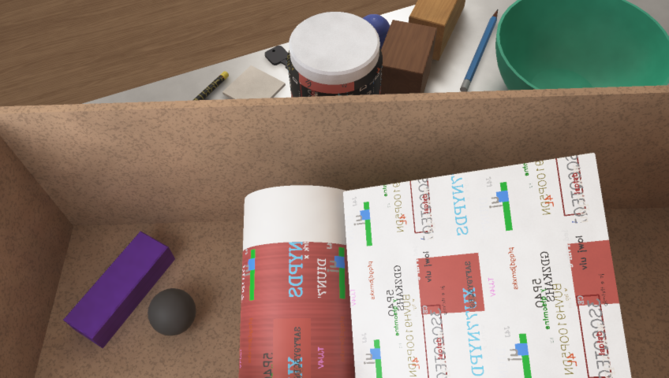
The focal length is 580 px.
how far between the tile at (254, 85) and the block at (120, 289)
Answer in mm. Roughly is fine.
About 279 millimetres.
depth check: the pencil at (479, 53) beyond the block at (120, 289)?
Yes
What distance separates the tile at (254, 85) from the camera (mm)? Roughly is fine.
Roughly 661 millimetres.
Please determine how far apart the point at (398, 6) and the key at (277, 56) are. Answer in mm. Roughly is fine.
I get 1138 millimetres.
How much farther than the point at (501, 355) is the point at (398, 6) from the camera (mm)? Roughly is fine.
It's 1380 millimetres farther away.
How far off is the key at (277, 56) from whoever took this picture (mm)? Roughly is fine.
That's 686 millimetres.
Looking at this photo, what's the depth of the point at (308, 212) (mm)? Roughly is fine.
Around 396 millimetres.
